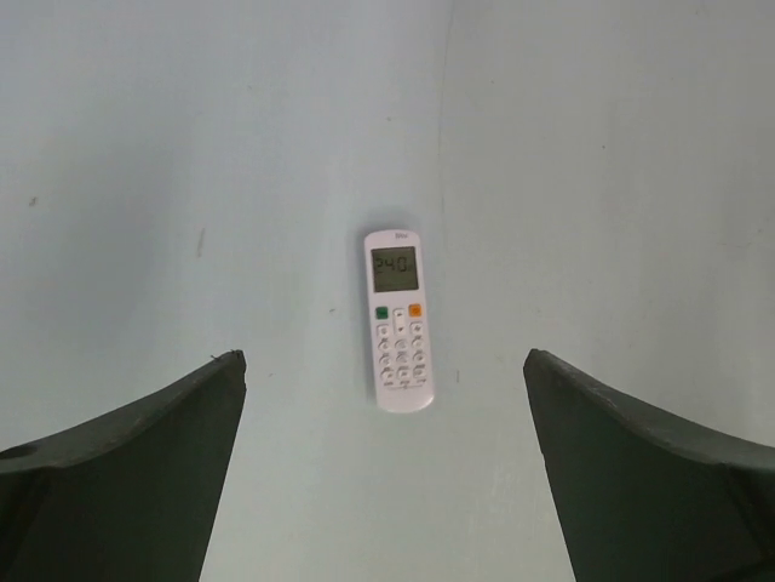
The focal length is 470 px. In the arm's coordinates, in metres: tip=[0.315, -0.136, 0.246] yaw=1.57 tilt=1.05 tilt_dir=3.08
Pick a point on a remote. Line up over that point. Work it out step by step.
Remote: pixel (394, 257)
Going straight down, the gripper lands at: (362, 364)
Offset right in the picture ~ 0.025 m
Offset up in the picture ~ 0.085 m
Picture right, in the arm's axes = (cos(yaw), sin(yaw)) = (cos(1.57), sin(1.57)) = (0.001, 1.000)
Picture up, in the arm's axes = (-sin(yaw), cos(yaw)) = (-1.000, 0.001)
Move = offset right * picture right + offset up * picture up = 0.025 * (0.001, 1.000) + 0.085 * (-1.000, 0.001) = (-0.085, 0.025) m
Goal = tip + move = (0.315, -0.136) + (-0.085, 0.025) = (0.230, -0.111) m
Distance to move = sqrt((-0.085)**2 + 0.025**2) = 0.089 m
Lined up to begin with (within 0.02 m)? 0.089 >= 0.02, so no
